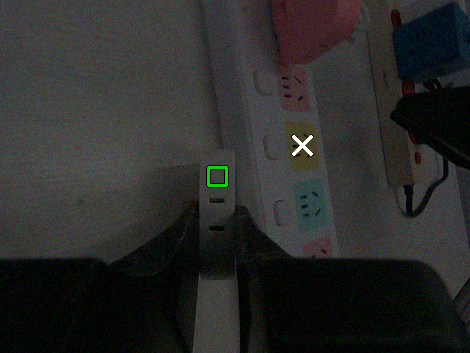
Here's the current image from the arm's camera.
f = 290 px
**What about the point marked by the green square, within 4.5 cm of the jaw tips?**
yes

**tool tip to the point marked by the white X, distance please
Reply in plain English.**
It measures 8.7 cm.

